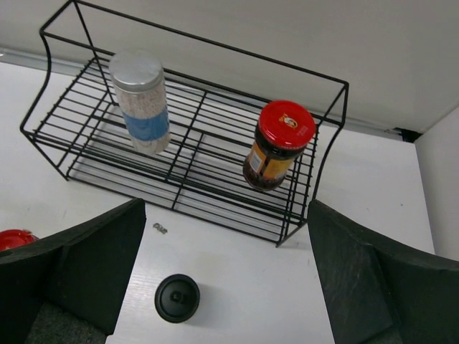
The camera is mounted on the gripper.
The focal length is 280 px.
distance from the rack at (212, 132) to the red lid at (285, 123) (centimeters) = 32.6
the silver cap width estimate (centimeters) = 5.4
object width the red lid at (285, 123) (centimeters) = 6.5
